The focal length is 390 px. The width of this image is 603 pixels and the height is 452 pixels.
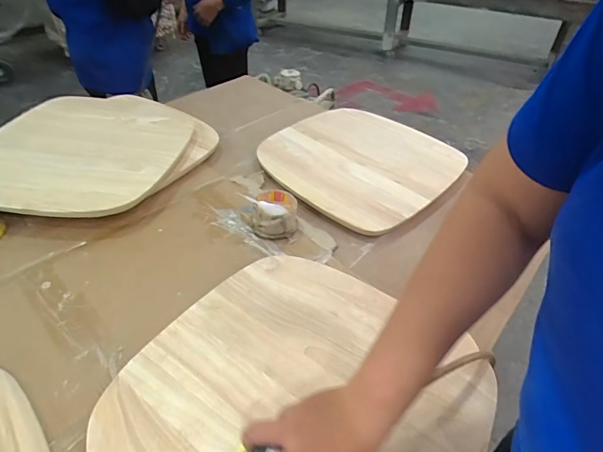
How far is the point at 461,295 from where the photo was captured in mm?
342

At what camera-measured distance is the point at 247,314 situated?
1.883 ft

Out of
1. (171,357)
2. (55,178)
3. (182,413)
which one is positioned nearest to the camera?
(182,413)

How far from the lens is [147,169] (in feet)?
2.62

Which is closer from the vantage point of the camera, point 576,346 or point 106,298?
point 576,346

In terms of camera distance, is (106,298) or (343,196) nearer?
(106,298)

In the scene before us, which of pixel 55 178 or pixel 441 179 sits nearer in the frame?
pixel 55 178

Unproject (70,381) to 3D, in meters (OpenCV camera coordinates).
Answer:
(-0.307, 0.206, 0.517)

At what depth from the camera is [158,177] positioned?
2.545 feet

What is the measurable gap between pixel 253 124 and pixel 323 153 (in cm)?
26.0

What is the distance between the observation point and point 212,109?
1063 mm

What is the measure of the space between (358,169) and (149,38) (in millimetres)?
877

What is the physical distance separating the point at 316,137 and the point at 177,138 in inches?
13.11

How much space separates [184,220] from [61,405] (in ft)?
1.20

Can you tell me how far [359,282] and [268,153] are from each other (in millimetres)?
410

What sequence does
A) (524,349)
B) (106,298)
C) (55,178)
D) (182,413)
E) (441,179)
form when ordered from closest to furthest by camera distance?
1. (182,413)
2. (106,298)
3. (55,178)
4. (441,179)
5. (524,349)

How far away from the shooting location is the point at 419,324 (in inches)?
13.69

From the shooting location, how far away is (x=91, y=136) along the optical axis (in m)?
0.87

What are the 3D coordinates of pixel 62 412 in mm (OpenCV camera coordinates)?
(-298, 233, 486)

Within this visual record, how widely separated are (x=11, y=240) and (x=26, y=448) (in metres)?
0.41

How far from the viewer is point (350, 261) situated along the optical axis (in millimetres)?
723

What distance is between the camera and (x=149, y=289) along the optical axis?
0.64 metres

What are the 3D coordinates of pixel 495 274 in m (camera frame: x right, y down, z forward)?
(0.170, 0.042, 0.341)
